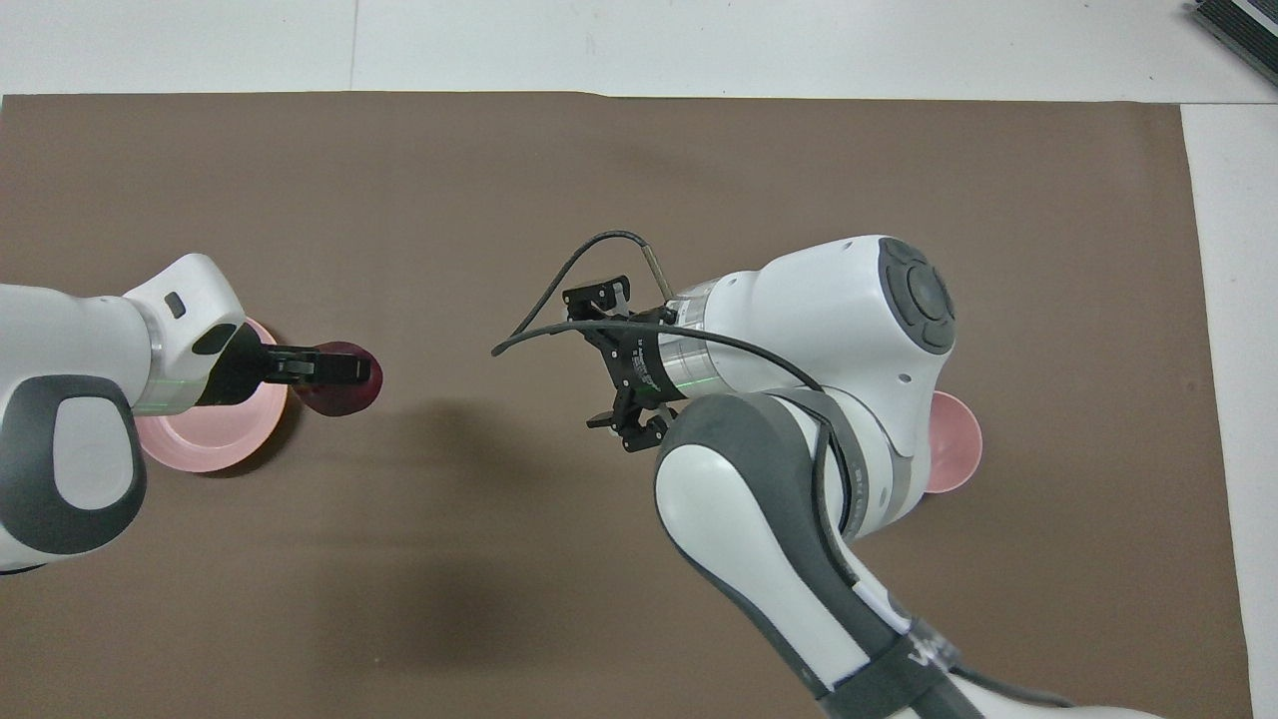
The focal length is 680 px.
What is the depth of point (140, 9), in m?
0.955
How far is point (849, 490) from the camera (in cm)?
35.8
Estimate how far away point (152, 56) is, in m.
0.936
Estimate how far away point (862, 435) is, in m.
0.375
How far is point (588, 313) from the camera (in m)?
0.601
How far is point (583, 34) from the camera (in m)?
0.949
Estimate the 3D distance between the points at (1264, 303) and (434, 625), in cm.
114.0
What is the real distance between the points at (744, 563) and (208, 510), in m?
0.777
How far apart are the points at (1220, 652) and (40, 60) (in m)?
1.722
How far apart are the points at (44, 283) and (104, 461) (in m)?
0.654
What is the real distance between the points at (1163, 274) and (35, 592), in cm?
147.0
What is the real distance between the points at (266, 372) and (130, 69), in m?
0.662
